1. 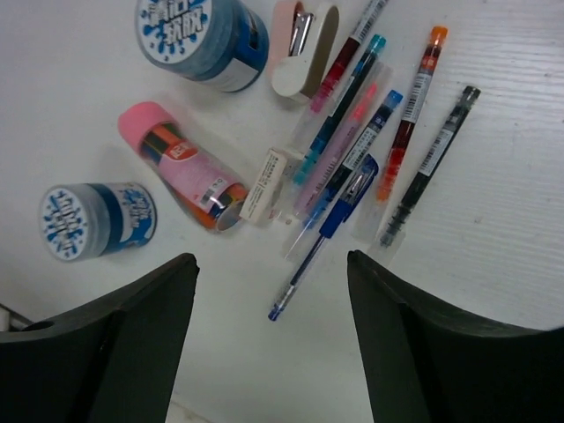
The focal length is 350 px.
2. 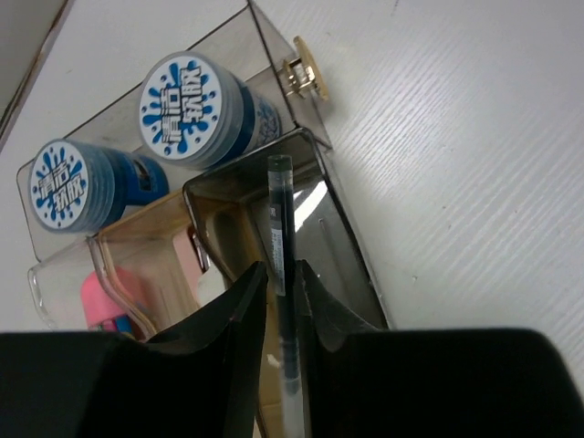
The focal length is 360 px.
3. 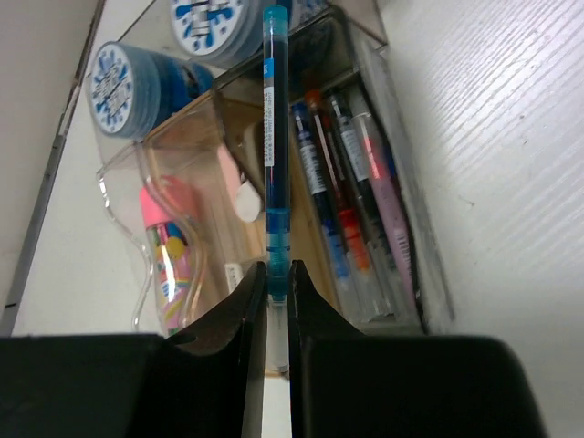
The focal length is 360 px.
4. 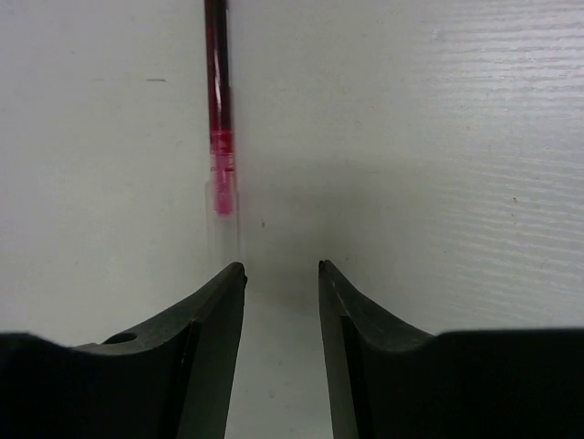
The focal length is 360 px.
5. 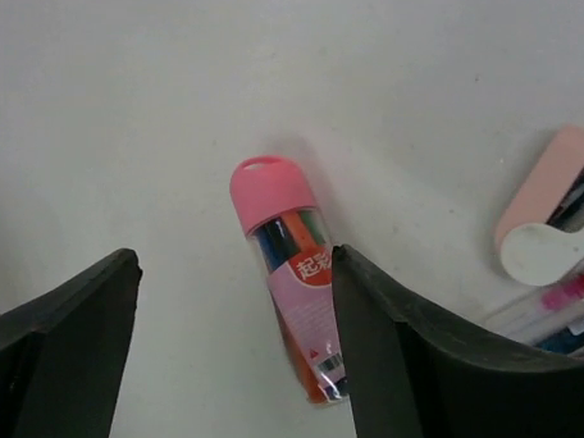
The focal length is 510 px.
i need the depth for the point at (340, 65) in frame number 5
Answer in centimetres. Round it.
That's 29 centimeters.
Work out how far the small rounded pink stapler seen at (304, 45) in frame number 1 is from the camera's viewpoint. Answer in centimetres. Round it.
That's 23 centimeters.
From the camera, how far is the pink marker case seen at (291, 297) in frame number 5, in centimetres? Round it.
The depth is 25 centimeters.
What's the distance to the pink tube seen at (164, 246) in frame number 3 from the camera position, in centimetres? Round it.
The pink tube seen at (164, 246) in frame number 3 sits about 28 centimeters away.
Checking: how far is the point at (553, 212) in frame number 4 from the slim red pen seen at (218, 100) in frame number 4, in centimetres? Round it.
The distance is about 13 centimeters.
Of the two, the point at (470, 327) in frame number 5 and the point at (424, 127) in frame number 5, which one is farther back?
The point at (424, 127) in frame number 5 is more distant.
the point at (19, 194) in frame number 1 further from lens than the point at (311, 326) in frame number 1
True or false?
True
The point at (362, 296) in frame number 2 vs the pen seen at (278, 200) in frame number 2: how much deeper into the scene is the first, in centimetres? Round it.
9 centimeters farther.
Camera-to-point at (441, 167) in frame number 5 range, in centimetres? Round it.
About 26 centimeters.
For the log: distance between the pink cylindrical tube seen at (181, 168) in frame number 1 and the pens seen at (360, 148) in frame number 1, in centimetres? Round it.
My estimate is 13 centimeters.
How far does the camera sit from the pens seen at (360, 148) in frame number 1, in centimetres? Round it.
Around 24 centimeters.
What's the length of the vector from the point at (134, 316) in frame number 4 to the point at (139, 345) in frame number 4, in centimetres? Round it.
That's roughly 15 centimeters.
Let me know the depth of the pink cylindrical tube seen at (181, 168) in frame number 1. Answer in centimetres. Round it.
The depth is 25 centimeters.
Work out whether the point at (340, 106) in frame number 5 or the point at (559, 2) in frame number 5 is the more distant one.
The point at (340, 106) in frame number 5 is deeper.
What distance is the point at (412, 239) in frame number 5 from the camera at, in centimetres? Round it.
Maybe 26 centimeters.
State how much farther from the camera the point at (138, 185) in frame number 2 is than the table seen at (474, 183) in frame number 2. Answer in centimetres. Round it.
Roughly 5 centimeters farther from the camera.
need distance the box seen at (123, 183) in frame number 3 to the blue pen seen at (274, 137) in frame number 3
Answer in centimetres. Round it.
My estimate is 21 centimeters.
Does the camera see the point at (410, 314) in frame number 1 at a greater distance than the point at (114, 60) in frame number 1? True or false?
False
